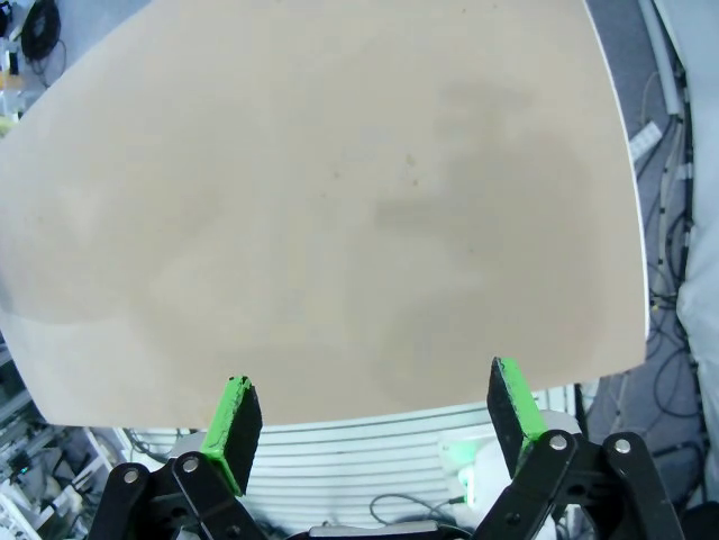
pixel (690, 449) distance to camera: 1296 millimetres.
further back: pixel (217, 327) or pixel (545, 341): Pixel (217, 327).
pixel (458, 169) depth (from camera): 385 millimetres.
nearest pick (pixel (269, 405), pixel (383, 440)): Pixel (269, 405).
distance from camera to pixel (398, 362): 453 millimetres.
estimated 3D distance, pixel (269, 405) to pixel (458, 169): 370 millimetres.
